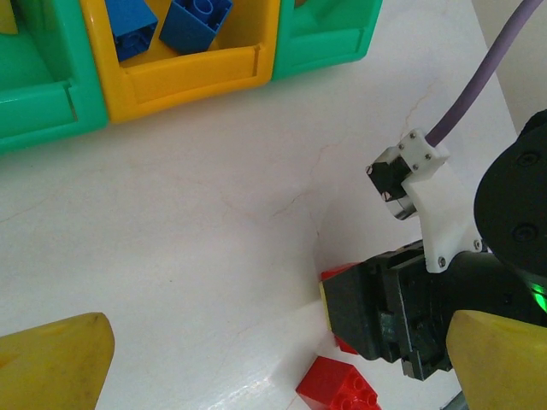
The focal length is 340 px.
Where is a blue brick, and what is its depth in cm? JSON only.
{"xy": [192, 25], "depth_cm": 21.1}
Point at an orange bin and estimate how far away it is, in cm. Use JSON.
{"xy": [156, 80], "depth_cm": 19.0}
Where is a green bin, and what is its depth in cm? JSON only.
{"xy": [52, 102], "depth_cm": 16.1}
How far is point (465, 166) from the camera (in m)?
0.42
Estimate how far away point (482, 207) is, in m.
0.11
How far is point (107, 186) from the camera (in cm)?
20.6
